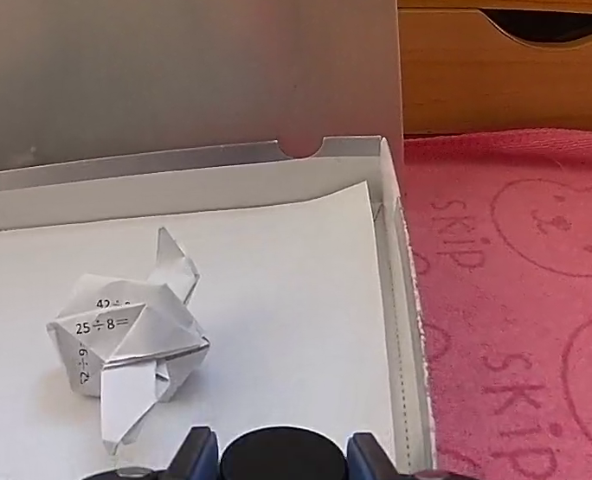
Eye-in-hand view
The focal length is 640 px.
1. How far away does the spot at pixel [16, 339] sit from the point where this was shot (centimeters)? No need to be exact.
roughly 24cm
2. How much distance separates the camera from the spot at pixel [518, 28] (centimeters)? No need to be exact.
roughly 31cm
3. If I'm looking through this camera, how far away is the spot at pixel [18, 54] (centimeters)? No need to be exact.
roughly 30cm
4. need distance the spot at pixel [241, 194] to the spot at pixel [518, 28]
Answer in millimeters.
roughly 166mm
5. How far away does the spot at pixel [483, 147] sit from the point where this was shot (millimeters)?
roughly 323mm
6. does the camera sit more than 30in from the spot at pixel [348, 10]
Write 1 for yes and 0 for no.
0
